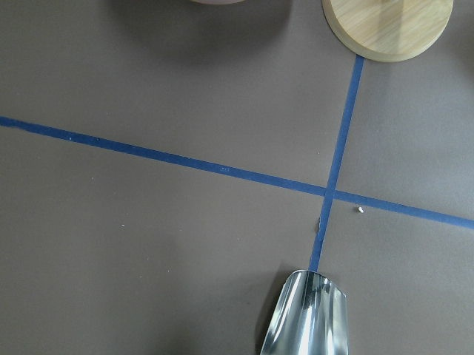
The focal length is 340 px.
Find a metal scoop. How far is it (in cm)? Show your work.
Location: (308, 325)
Opposite edges: (274, 312), (346, 312)
Span in the image = 346 - 274 = 72 px
Physical span: about 8.0 cm
Depth = focal length * physical span / span in the image = 340 * 8.0 / 72 = 37.8 cm
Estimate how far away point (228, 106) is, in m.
0.375
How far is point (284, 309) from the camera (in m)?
0.362
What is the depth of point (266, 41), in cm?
37.8
